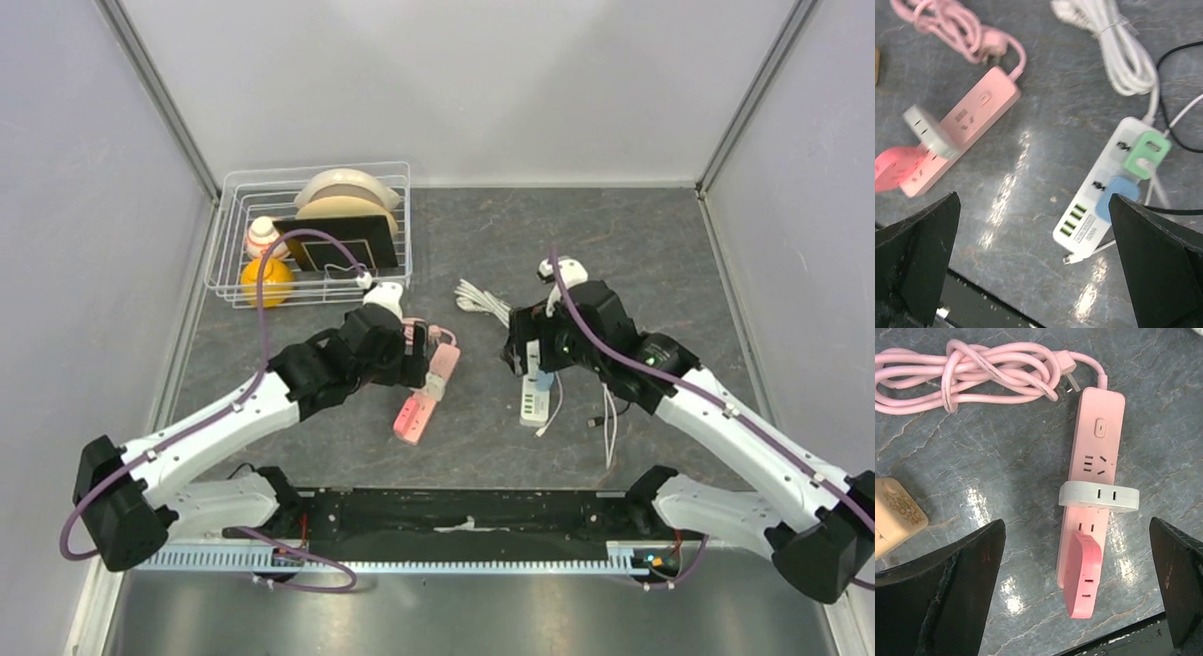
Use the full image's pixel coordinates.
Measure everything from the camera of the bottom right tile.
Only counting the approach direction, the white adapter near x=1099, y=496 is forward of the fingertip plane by 5.0cm.
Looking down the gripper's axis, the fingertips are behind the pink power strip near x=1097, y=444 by 12.3cm.
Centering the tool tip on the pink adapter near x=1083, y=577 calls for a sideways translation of 0.4cm right.
